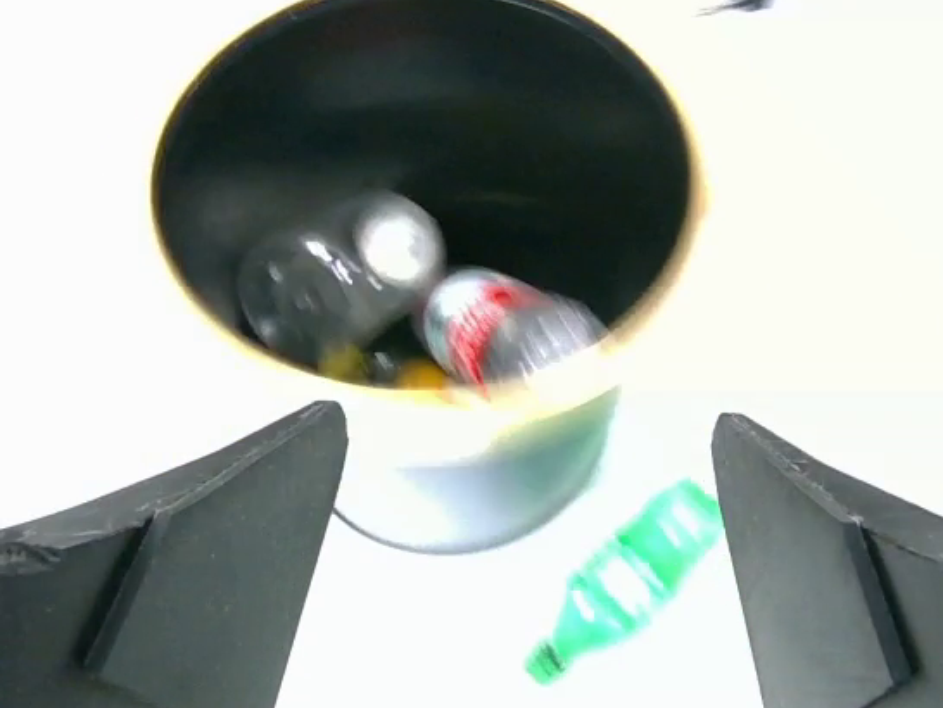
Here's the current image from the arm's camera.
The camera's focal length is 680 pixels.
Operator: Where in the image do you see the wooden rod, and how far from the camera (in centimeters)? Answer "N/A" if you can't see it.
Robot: N/A
Operator: Do you see a red-banded bottle anywhere?
Robot: yep
